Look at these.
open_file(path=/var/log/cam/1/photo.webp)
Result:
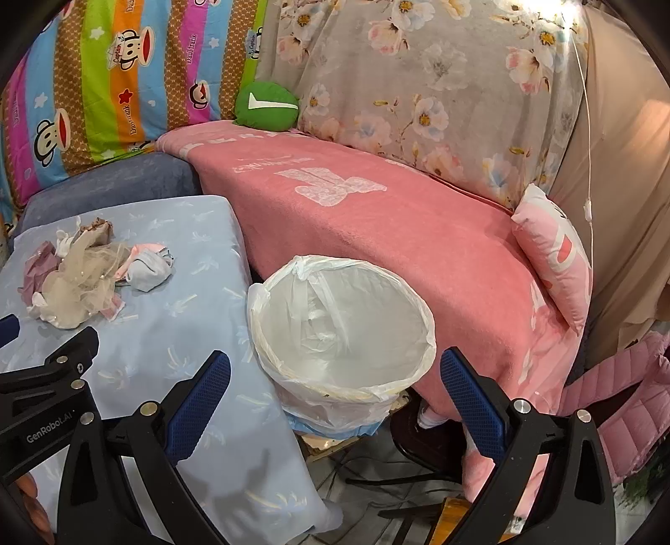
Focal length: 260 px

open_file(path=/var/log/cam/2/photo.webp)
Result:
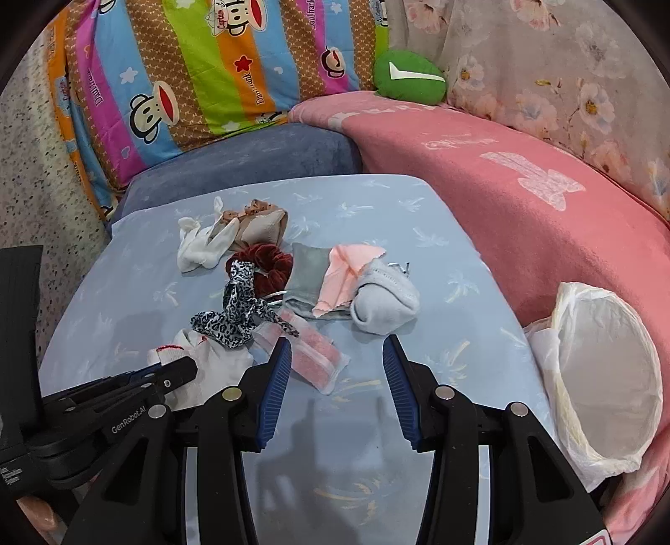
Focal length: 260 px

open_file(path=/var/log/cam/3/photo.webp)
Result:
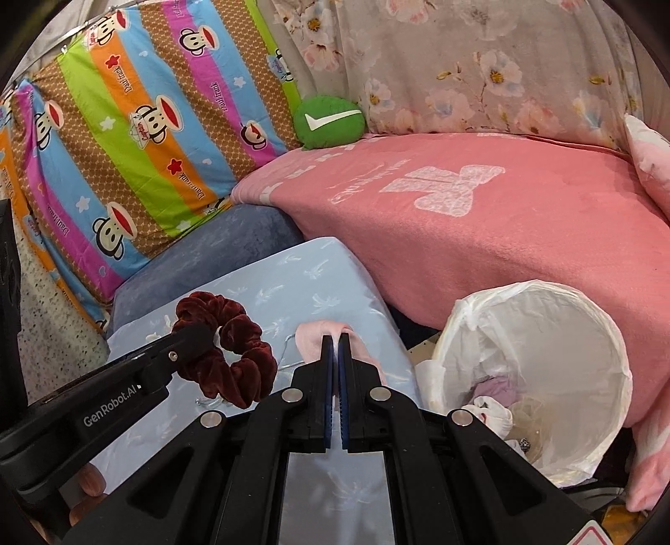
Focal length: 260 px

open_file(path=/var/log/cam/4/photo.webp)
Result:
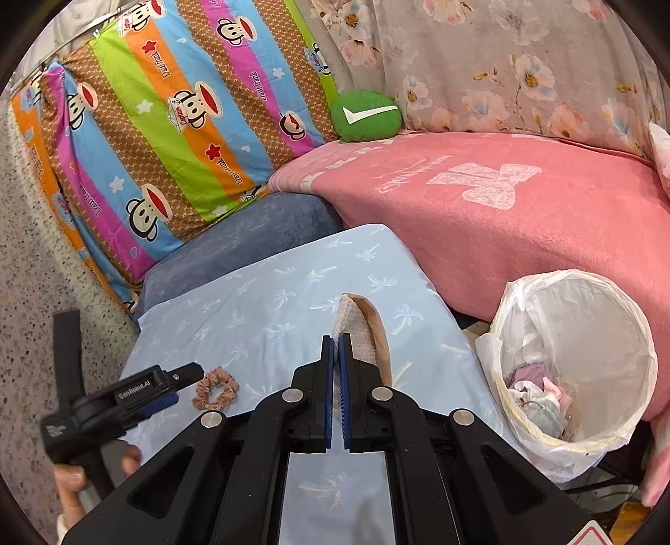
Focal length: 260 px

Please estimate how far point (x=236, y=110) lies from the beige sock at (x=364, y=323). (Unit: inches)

42.5 in

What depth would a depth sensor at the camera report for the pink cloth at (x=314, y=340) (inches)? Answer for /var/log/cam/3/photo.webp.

5.3 in

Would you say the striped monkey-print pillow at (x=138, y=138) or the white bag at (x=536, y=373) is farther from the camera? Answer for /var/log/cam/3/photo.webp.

The striped monkey-print pillow

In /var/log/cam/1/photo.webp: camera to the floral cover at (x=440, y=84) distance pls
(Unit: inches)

27.5 in

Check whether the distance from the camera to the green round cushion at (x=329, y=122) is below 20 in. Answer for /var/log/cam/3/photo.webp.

Nope

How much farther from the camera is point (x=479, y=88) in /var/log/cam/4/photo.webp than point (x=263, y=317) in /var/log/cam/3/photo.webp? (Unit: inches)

10.4 in

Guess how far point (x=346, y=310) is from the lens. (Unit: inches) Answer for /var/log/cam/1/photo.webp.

18.5 in

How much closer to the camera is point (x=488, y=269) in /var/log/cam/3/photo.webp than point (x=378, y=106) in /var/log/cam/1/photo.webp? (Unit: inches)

22.0 in

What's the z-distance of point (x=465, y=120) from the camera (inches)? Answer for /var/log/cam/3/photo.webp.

29.5 in

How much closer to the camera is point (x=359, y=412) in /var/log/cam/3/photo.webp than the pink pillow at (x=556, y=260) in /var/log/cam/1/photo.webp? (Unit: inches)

15.5 in

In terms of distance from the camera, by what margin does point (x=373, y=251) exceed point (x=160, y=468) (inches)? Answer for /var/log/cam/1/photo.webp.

15.7 in

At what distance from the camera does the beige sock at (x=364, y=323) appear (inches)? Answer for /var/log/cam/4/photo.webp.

6.0 in

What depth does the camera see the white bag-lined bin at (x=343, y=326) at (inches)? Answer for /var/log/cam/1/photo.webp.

19.3 in

